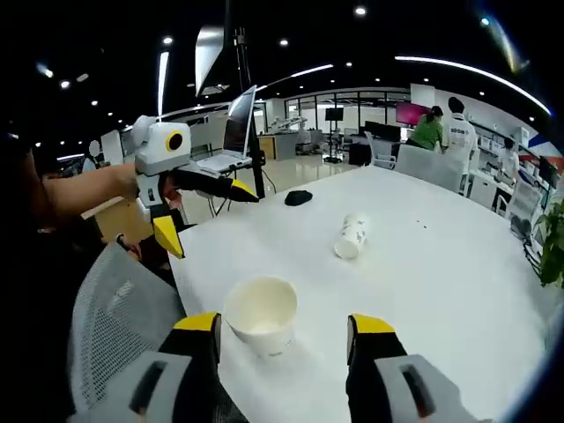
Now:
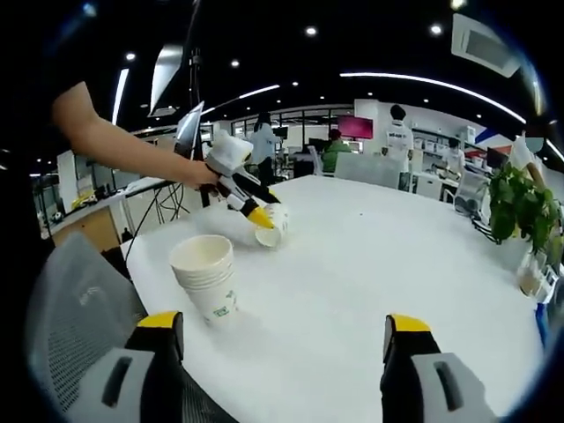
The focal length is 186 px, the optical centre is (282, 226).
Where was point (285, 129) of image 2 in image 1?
[341, 110]
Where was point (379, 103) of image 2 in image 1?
[435, 90]
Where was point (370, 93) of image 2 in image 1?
[426, 79]
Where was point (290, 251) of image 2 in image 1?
[351, 270]
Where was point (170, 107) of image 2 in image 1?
[219, 85]
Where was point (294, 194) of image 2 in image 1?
[355, 188]
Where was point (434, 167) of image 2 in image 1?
[489, 166]
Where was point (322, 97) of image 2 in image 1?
[377, 79]
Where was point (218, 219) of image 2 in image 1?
[274, 216]
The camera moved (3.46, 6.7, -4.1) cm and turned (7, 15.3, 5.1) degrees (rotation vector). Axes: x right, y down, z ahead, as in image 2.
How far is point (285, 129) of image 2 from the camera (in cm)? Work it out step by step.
Same point in image 1: (341, 110)
Lens distortion: too large to triangulate
Depth ≈ 404.2 cm
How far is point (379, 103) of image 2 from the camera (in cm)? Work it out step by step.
Same point in image 1: (435, 90)
Lens distortion: too large to triangulate
Depth ≈ 357.2 cm
